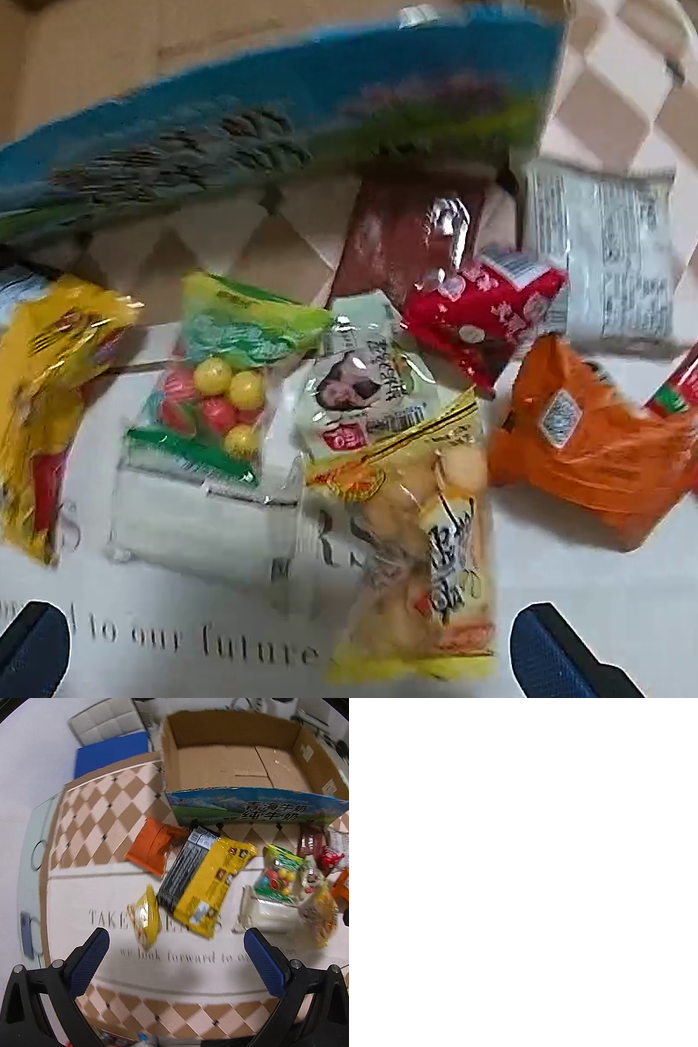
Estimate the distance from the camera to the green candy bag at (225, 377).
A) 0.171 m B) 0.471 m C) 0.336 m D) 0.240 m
D) 0.240 m
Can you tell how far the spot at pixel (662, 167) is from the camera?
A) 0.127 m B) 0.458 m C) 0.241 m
C) 0.241 m
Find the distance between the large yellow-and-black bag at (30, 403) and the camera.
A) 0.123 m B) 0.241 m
B) 0.241 m
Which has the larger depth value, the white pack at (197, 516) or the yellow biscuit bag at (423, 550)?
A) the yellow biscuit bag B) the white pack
B) the white pack
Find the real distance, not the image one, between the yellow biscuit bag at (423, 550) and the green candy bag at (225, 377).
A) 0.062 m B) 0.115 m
B) 0.115 m
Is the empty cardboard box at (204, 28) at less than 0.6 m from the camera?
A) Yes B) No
A) Yes
